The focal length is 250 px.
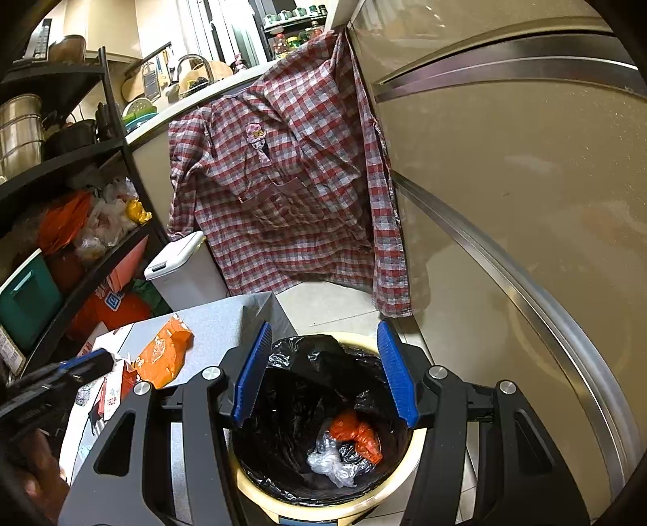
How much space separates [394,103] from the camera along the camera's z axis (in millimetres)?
308

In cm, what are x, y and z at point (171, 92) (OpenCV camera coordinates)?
(-89.8, -102.3, 98.7)

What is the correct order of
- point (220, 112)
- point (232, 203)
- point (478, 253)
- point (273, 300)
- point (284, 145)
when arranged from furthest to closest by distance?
point (232, 203) > point (220, 112) > point (284, 145) > point (273, 300) > point (478, 253)

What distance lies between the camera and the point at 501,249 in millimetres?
176

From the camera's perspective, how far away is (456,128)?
18.5 cm

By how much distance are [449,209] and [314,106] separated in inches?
14.82

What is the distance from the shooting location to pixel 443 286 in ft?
1.124

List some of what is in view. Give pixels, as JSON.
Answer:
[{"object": "lined bin", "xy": [323, 511]}]

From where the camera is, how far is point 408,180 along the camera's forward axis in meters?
0.377

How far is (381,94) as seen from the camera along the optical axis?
34.0cm

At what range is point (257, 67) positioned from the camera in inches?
23.31

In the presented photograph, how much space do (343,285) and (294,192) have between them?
0.391 metres

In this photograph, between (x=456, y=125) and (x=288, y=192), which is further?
(x=288, y=192)

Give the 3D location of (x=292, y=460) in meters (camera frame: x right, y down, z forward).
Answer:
(-0.055, 0.341, 0.334)

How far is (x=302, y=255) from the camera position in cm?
91.7

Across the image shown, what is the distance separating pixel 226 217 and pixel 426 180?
764 millimetres

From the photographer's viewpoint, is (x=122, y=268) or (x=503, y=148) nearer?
(x=503, y=148)

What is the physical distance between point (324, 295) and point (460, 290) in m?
0.658
